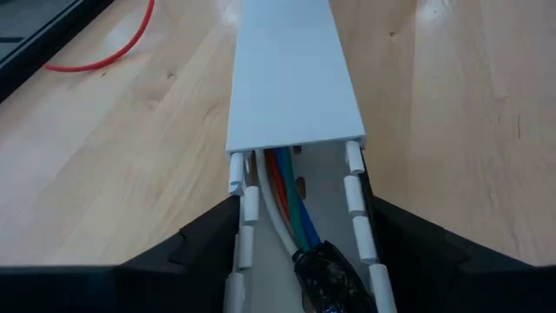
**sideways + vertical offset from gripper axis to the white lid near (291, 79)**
0.5 cm to the left, then 4.6 cm up.

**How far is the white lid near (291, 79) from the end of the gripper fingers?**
Roughly 5.8 cm.

